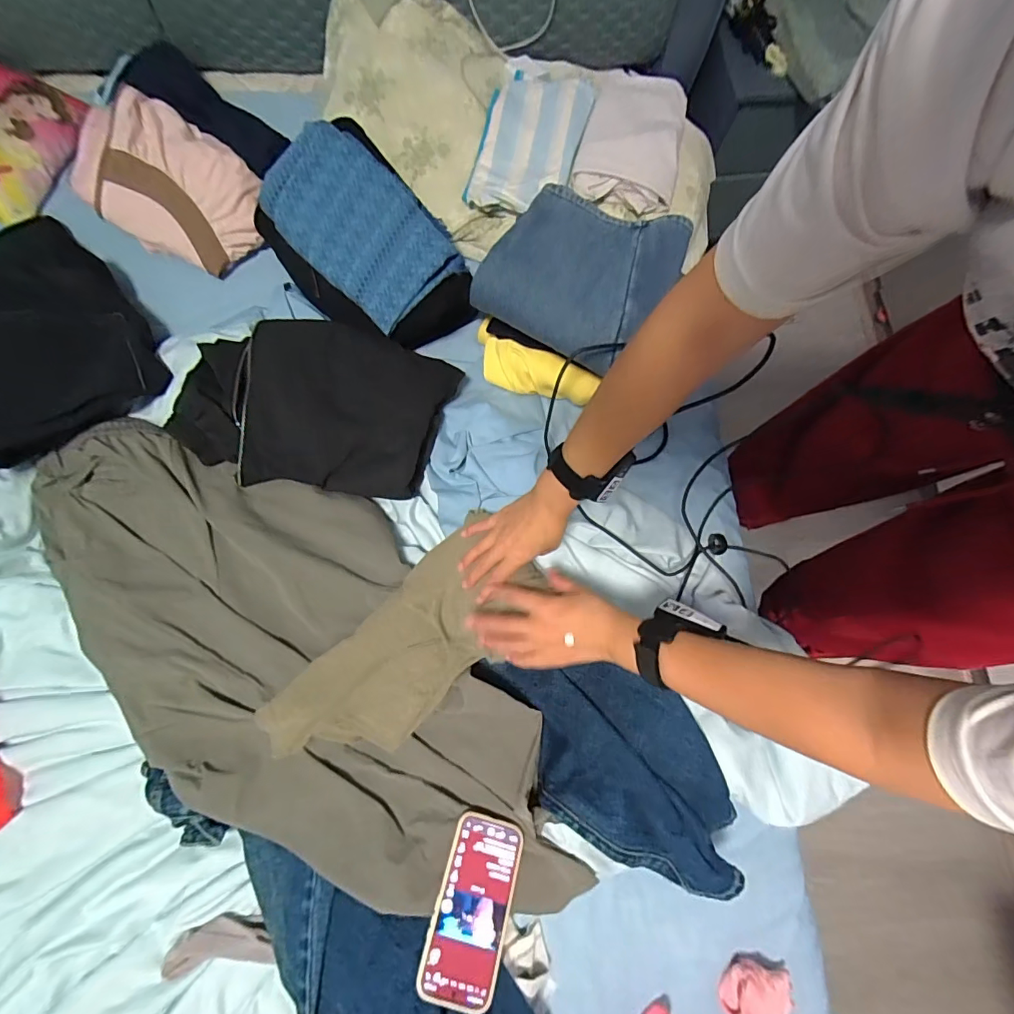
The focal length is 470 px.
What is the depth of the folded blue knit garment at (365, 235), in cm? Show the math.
Opposite edges: (283, 150), (445, 337)
Physical size ≈ 34.9 cm
Size in the image = √((445 − 283)² + (337 − 150)²) = 247 px
Depth = focal length × physical size / size in the image = 470 × 34.9 / 247 = 66.4 cm
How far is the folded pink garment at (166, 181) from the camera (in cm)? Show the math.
Opposite edges: (83, 125), (259, 247)
Physical size ≈ 33.7 cm
Size in the image = √((259 − 83)² + (247 − 125)²) = 214 px
Depth = focal length × physical size / size in the image = 470 × 33.7 / 214 = 74.0 cm
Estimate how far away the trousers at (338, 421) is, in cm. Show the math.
Opposite edges: (244, 392), (459, 392)
Physical size ≈ 29.5 cm
Size in the image = 459 − 244 = 215 px
Depth = focal length × physical size / size in the image = 470 × 29.5 / 215 = 64.5 cm
